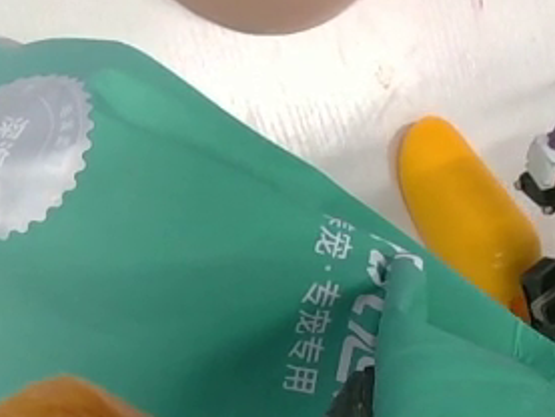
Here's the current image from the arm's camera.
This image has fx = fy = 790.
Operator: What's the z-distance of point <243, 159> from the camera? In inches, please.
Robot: About 7 in.
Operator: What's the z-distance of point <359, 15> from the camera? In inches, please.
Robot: About 18 in.
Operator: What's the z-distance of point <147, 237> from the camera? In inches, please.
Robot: About 7 in.
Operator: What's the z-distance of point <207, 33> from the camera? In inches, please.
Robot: About 17 in.
